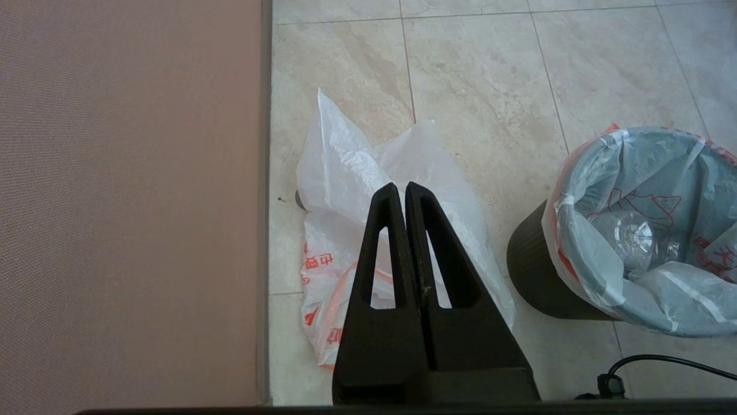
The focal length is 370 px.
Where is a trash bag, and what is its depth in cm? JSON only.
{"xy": [651, 172], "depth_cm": 47.0}
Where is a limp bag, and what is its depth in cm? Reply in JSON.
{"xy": [346, 169], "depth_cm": 55.8}
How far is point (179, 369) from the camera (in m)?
0.358
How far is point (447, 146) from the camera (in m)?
0.772
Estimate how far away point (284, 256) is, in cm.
67.6
